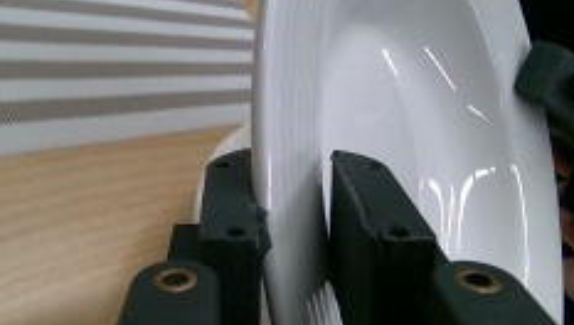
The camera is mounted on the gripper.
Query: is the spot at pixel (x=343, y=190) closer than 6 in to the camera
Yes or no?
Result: Yes
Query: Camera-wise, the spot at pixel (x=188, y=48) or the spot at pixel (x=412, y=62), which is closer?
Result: spot at pixel (x=412, y=62)
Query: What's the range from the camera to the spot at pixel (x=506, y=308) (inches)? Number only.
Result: 3
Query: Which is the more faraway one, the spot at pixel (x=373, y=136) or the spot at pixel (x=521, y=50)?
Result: spot at pixel (x=521, y=50)
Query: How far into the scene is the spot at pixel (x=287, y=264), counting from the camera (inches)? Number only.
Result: 3
